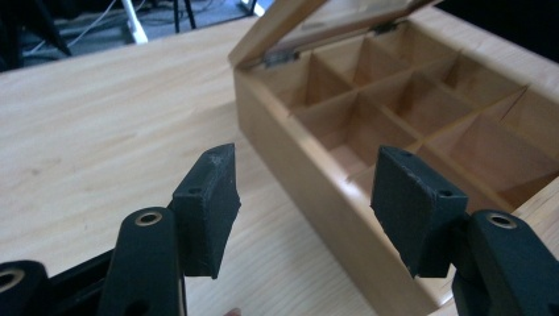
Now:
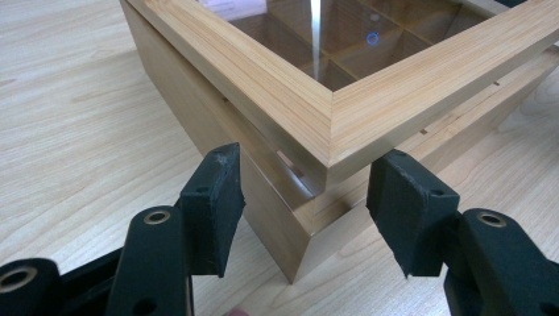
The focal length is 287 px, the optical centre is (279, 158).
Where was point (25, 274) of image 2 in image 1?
on the gripper
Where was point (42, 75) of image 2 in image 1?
[156, 130]
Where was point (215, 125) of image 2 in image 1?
[336, 198]
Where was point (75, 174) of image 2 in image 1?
hidden
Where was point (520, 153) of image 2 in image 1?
out of view
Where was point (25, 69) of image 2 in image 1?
[142, 124]
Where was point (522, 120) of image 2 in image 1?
out of view
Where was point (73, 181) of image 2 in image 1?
hidden
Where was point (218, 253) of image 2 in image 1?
on the gripper
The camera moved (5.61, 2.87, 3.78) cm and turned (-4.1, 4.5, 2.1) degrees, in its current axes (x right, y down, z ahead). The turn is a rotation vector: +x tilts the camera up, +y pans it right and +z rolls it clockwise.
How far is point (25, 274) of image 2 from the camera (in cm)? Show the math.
Match in image 1: it moves with the camera, so can't triangulate
Depth: about 5.3 cm
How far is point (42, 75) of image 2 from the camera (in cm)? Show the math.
Match in image 1: (156, 130)
Lens distortion: small
With the camera's turn undone = (156, 130) rotated by (4.1, -4.5, -2.1) degrees = (126, 113)
Disparity in x = 126 - 42 = 84 px
Pixels from centre = 126 - 279 = -153 px
Depth = (focal length * move right - pixels from centre * move ahead) / disparity = (287 * 5.61 - (-153) * 3.78) / 84 = (1610.07 - (-578.34)) / 84 = 2188.41 / 84 = 26.1 cm
